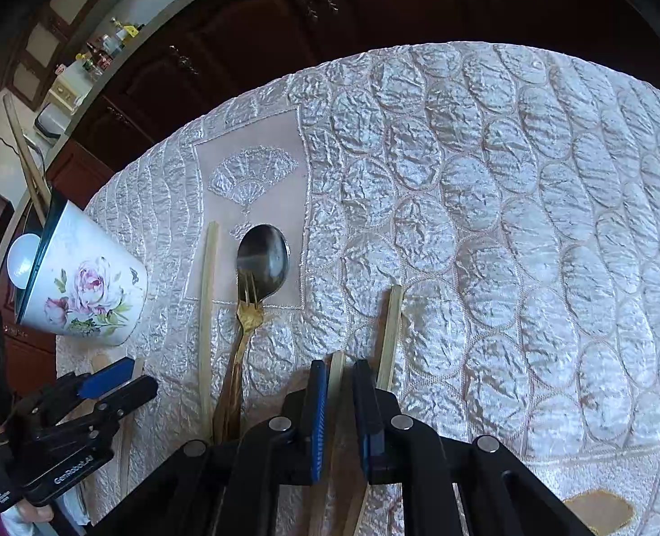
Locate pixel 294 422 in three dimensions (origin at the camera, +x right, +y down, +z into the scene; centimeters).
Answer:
(-1.2, 4.9, 7.8)

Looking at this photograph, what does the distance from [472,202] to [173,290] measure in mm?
210

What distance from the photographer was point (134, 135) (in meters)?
0.83

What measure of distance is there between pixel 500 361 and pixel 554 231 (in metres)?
0.07

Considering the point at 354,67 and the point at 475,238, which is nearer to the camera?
the point at 475,238

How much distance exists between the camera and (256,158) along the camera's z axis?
7.12 inches

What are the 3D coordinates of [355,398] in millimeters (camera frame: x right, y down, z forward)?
(9, 46, 91)

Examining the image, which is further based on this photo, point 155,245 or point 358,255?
point 155,245

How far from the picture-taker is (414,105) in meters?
0.14

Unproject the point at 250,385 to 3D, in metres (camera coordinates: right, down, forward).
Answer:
(-0.042, 0.061, 0.133)

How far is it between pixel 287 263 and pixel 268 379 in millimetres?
63

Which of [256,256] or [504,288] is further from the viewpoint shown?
[256,256]

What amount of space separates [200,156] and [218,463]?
21.7cm

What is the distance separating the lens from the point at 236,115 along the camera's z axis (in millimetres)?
180

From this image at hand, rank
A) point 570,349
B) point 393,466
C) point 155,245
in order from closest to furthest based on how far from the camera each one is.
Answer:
1. point 393,466
2. point 570,349
3. point 155,245

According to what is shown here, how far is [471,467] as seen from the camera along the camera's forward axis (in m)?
0.06

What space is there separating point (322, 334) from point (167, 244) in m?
0.18

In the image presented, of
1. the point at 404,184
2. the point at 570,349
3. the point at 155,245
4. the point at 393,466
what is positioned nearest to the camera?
the point at 393,466

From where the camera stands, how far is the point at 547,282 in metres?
0.10

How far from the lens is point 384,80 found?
13.8cm

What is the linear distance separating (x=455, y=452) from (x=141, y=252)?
0.30 meters

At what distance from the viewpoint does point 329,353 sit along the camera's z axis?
4.93 inches

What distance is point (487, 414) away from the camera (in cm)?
8.7
